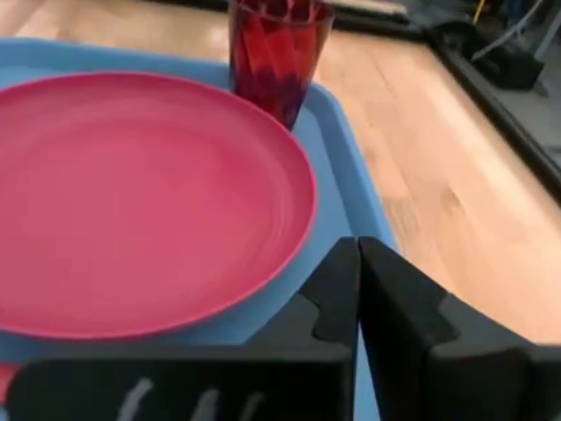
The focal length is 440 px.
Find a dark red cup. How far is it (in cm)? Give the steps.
Location: (269, 61)
Opposite edges: (231, 36), (315, 67)
Size in pixels = sqrt((315 - 231)^2 + (67 - 36)^2) = 90 px
Actual size ≈ 7.1 cm
Depth = focal length * actual size / size in pixels = 440 * 7.1 / 90 = 34.7 cm
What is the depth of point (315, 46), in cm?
34.8
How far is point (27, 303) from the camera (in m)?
0.213
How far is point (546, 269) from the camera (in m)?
0.342
